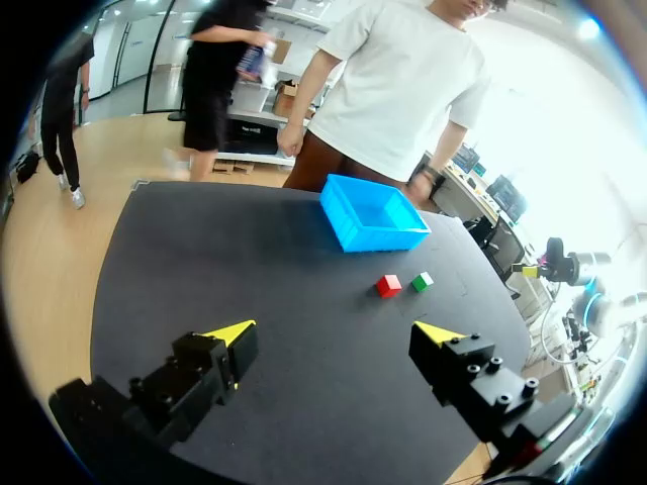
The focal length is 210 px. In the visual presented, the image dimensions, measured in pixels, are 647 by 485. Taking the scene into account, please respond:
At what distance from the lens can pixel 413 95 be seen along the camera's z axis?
0.426m

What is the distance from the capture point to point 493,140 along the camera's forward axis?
2291 mm

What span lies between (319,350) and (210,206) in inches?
12.26

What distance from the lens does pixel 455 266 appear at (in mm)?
572

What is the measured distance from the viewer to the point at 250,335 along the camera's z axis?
0.099m

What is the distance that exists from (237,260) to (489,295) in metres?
0.742

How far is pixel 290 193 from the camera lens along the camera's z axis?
18.41 inches

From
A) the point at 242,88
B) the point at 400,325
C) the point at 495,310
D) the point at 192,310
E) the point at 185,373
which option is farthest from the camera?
the point at 242,88

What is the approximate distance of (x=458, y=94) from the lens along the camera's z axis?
0.412 meters

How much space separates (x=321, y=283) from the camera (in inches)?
13.32

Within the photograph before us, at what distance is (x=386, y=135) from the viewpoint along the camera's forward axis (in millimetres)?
527

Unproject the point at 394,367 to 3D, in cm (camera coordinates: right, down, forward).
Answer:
(9.5, 18.5, 28.2)

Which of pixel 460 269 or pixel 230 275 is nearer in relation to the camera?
pixel 230 275

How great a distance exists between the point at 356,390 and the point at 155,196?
1.576 feet

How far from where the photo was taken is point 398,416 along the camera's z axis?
0.224m

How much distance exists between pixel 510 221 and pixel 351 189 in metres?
2.608

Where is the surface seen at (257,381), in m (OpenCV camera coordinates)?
(-0.089, 0.157, 0.202)

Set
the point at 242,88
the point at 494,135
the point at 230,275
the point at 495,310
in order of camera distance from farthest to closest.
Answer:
the point at 494,135
the point at 242,88
the point at 495,310
the point at 230,275

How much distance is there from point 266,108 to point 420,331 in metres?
1.782

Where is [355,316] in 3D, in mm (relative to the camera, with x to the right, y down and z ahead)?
(35, 109, 321)

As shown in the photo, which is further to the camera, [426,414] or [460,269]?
[460,269]

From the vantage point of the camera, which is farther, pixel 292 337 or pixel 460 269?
pixel 460 269

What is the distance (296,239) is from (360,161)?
0.351 metres
